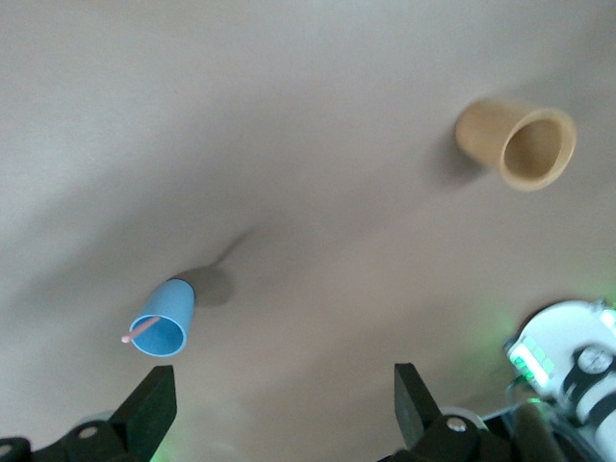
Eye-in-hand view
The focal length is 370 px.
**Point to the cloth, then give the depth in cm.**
I'd need a view that shows the cloth, and this one doesn't.

**From this vantage point, how far off is the brown cup? Roughly is fine. Answer in a sentence.**
The brown cup sits about 47 cm away.

**What is the distance between the camera and the chopstick? Roughly is fine. Tell me briefly.**
Somewhere near 51 cm.

**Estimate the true distance between the spot at pixel column 456, row 124 and the spot at pixel column 580, row 338. Roughly is fine. Tell me briefly.**
42 cm or so.

